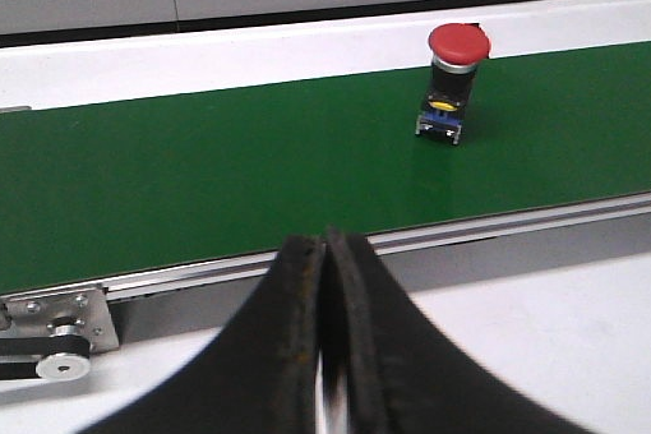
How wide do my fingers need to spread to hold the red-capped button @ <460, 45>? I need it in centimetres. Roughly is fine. 4 centimetres.
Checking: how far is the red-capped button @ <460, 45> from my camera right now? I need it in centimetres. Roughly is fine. 37 centimetres.
